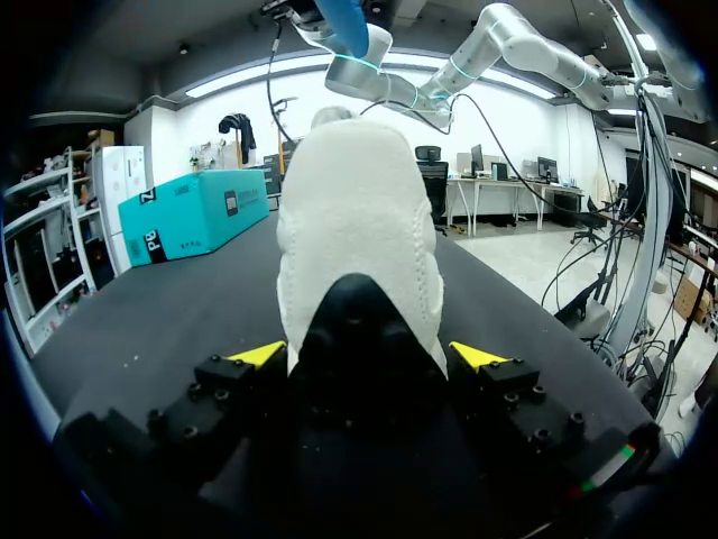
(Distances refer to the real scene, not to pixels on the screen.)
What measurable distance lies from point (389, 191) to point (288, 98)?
270.3cm

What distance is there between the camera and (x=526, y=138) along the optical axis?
290.2 cm

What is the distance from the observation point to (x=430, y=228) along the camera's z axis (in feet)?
0.233

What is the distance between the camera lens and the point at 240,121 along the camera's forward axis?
2.029 meters

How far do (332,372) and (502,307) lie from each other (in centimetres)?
15.8

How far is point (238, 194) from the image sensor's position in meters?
0.501

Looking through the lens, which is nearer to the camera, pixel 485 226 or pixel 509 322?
pixel 509 322

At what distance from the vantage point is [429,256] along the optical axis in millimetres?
69

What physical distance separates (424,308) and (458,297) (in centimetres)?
13.8

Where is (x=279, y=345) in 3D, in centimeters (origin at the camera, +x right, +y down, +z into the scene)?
(-3.9, 3.7, 9.9)

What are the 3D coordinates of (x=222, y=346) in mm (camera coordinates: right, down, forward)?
(-105, 61, 144)

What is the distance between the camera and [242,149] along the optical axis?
2275 mm

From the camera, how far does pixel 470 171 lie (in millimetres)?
3098

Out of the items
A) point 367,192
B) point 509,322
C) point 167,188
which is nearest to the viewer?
point 367,192

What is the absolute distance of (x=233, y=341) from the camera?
15.0cm

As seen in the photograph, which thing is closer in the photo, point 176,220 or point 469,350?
point 469,350

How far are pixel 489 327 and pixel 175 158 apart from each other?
4.356m

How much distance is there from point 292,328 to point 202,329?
149 millimetres

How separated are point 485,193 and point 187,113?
4.892 metres

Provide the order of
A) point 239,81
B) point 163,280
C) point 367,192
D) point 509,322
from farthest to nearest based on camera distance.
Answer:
1. point 239,81
2. point 163,280
3. point 509,322
4. point 367,192

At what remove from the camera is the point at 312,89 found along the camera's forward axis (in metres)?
2.514

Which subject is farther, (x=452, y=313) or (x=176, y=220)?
(x=176, y=220)

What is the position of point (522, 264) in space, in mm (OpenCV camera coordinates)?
(1570, 2, 1977)
